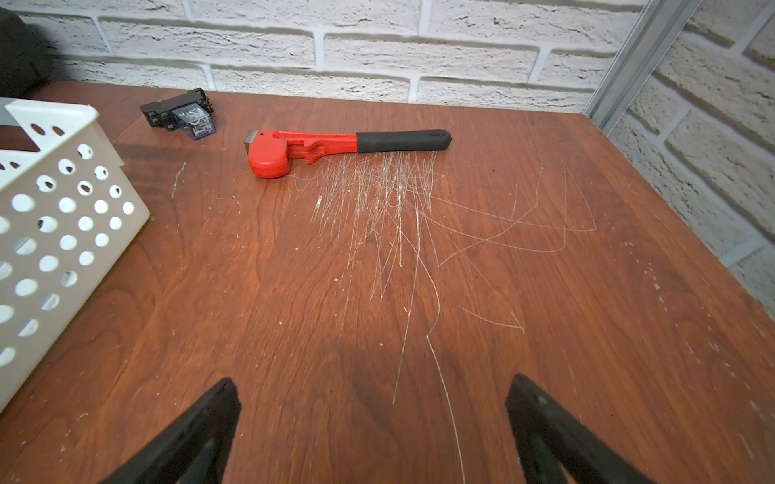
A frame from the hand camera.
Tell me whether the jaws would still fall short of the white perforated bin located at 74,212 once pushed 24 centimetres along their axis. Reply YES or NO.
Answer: NO
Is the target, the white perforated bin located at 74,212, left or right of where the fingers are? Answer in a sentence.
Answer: The side of the gripper that the white perforated bin located at 74,212 is on is the left.
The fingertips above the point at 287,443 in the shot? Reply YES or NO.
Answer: YES.
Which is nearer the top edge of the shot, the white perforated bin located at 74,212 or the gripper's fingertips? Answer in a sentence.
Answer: The white perforated bin located at 74,212 is closer to the top edge than the gripper's fingertips.
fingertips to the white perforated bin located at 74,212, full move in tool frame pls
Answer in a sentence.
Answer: Using the gripper's own axes, the move from the fingertips to the white perforated bin located at 74,212 is 18.3 centimetres to the left, 2.4 centimetres up and 9.7 centimetres forward.
